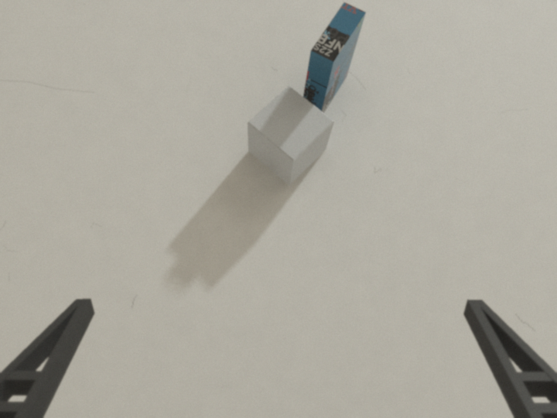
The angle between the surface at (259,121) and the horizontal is 0 deg.
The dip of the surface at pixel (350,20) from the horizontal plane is 0 deg.
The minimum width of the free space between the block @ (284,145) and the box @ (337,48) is 0.3 inches.
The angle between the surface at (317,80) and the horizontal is 90 deg.
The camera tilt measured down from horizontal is 69 deg.
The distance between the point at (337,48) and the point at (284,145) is 2.0 inches.
